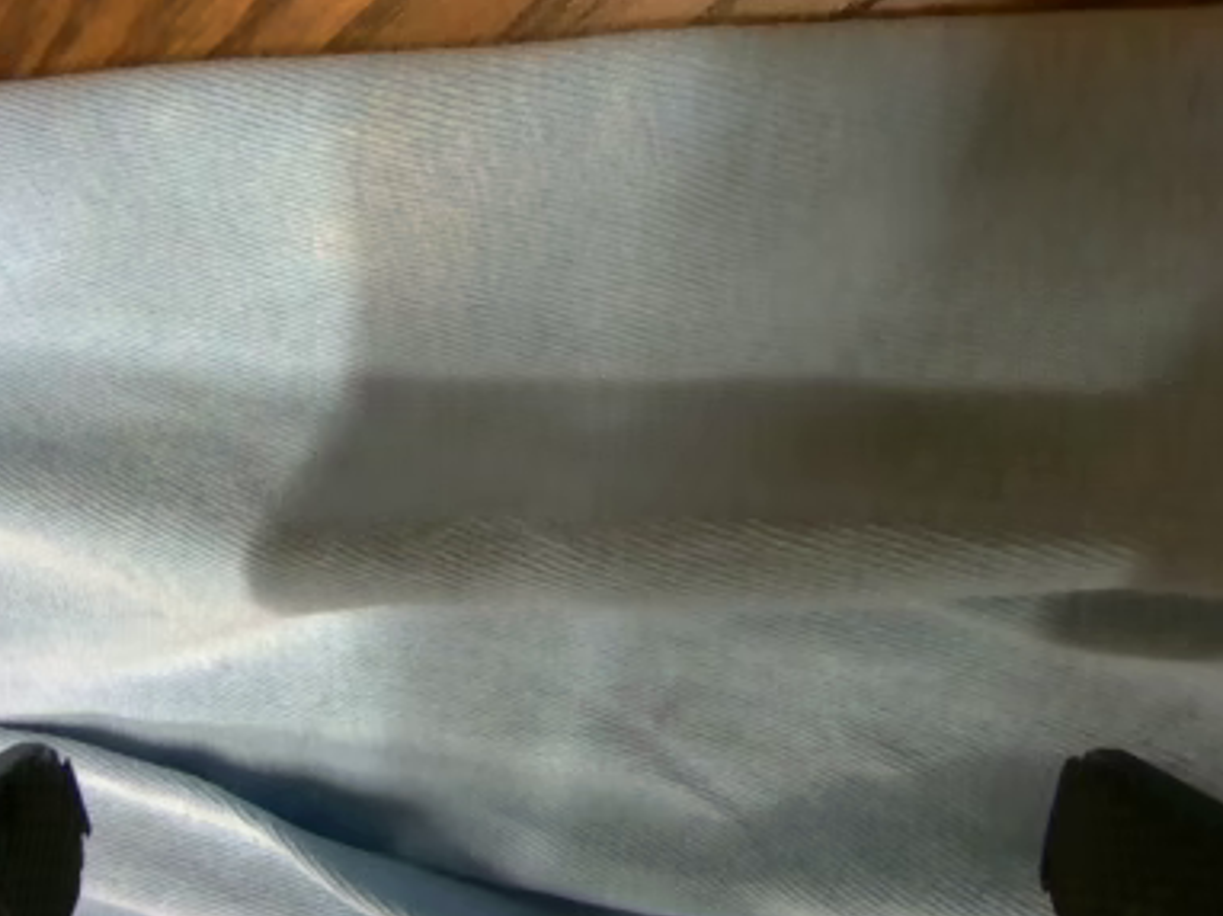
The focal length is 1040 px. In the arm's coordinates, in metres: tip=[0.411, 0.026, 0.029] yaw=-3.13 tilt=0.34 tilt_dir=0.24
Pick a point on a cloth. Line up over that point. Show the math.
Cloth: at (577, 456)
Where the gripper would land: (660, 579)
Error right in the image ≈ -0.011 m
Error up in the image ≈ 0.014 m
Image right, in the arm's axes = (cos(yaw), sin(yaw)) = (cos(-3.13), sin(-3.13)) = (-1.000, -0.012)
Image up, in the arm's axes = (-sin(yaw), cos(yaw)) = (0.012, -1.000)
Move = error right · image right + error up · image up = -0.011 · (-1.000, -0.012) + 0.014 · (0.012, -1.000) = (0.011, -0.014) m
Target = tip + move = (0.411, 0.026) + (0.011, -0.014) = (0.422, 0.012) m
Distance to move = √(0.011² + (-0.014)²) = 0.018 m
Lined up to begin with (within 0.02 m)? 0.018 < 0.02, so yes
